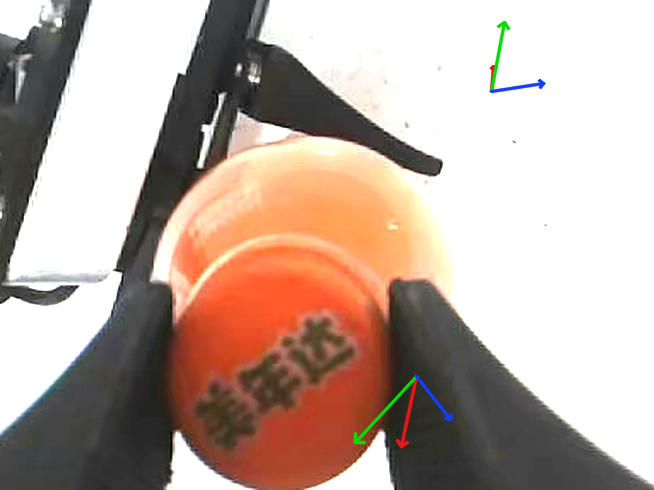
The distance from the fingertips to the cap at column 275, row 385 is 1.5 centimetres.
